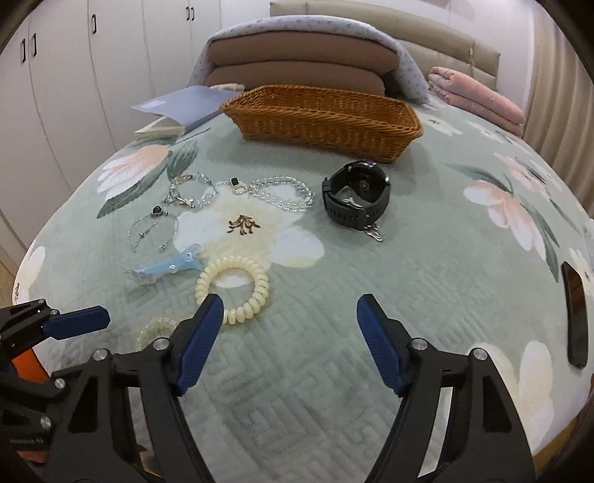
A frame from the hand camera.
[request] Let me know the depth of point <448, 404>.
A. 0.093 metres
B. 0.056 metres
[reply] A
[request] Let me know the depth of point <235, 355>.
A. 0.465 metres
B. 0.243 metres
C. 0.127 metres
D. 0.891 metres
[reply] C
[request] Which is the closer of the two, point <205, 249> or point <432, 103>?
A. point <205, 249>
B. point <432, 103>
[reply] A
[request] Is point <265, 332> nearer than 0.2 metres to the camera or not?
A. No
B. Yes
[reply] B
